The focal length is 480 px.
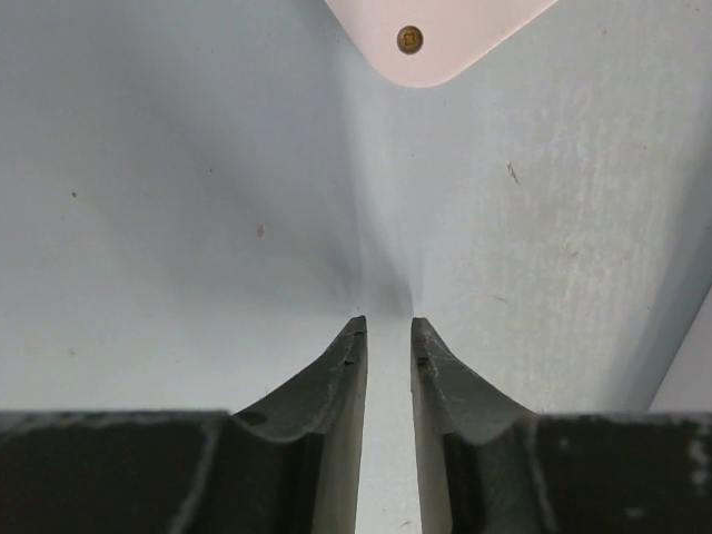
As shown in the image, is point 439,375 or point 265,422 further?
point 439,375

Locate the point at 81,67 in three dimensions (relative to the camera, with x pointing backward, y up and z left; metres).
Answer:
(-0.128, 0.051, 0.070)

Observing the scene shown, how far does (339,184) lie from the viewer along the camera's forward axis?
5.38 inches

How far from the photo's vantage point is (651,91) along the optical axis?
4.63 inches

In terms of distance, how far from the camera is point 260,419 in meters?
0.072

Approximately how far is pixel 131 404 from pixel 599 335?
0.169m

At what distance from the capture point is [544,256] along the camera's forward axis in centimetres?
14.2

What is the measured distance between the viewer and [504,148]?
0.128m

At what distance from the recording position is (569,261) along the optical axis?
0.142 meters

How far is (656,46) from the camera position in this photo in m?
0.113

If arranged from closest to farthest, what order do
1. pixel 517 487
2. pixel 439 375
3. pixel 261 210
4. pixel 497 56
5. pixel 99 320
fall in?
pixel 517 487 → pixel 439 375 → pixel 497 56 → pixel 261 210 → pixel 99 320

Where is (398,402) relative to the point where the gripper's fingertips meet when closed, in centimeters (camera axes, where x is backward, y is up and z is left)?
(-2.5, -3.0, -0.6)

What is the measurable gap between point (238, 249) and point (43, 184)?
2.26 inches

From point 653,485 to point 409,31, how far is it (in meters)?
0.113

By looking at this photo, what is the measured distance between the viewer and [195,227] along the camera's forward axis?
5.77 inches

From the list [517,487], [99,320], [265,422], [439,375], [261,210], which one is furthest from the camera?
[99,320]

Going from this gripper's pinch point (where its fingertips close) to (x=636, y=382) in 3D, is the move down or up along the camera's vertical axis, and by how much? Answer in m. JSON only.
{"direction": "down", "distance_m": 0.022}

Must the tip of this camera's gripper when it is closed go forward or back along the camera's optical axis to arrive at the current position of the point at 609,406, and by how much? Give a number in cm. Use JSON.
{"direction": "forward", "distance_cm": 1.9}

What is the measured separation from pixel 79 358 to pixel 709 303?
20.9 cm

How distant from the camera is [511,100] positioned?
0.122m

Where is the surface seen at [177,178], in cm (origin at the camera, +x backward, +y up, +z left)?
(-14.0, 2.5, 5.0)

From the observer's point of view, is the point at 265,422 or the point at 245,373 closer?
the point at 265,422

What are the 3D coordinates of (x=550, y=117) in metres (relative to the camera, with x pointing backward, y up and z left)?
(-0.123, 0.040, -0.051)

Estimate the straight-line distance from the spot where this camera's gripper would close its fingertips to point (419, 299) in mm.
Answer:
14

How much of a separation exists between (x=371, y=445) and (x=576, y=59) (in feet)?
0.487

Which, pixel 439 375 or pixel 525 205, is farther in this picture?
pixel 525 205

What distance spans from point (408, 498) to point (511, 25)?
17.9 cm
